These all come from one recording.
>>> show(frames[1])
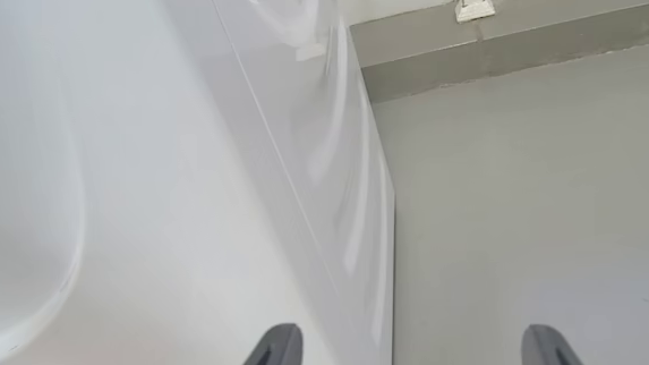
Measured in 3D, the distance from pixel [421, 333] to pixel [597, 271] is 192 mm.
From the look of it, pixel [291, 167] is 337 mm from the camera.
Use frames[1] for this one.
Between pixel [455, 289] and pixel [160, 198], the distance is 378 mm.
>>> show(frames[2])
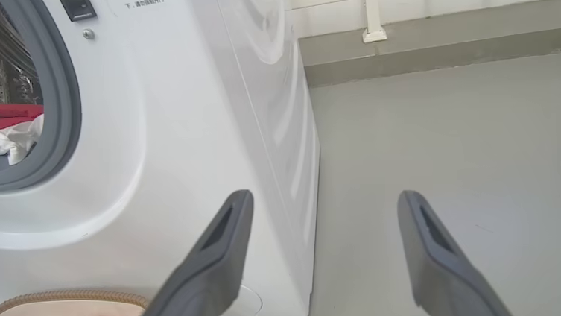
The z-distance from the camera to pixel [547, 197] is 535 mm.
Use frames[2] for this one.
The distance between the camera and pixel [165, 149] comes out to 323 mm.
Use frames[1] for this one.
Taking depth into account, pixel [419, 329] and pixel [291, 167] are 291 mm apart.
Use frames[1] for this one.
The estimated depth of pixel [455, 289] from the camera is 578 mm.
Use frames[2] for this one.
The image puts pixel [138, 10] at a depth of 251 mm.
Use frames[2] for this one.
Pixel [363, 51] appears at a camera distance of 952 mm.
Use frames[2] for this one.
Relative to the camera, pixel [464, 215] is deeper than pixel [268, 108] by 171 mm.
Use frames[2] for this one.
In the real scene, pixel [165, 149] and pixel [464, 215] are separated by 461 mm, point to point.
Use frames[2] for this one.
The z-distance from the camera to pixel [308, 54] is 1002 mm.
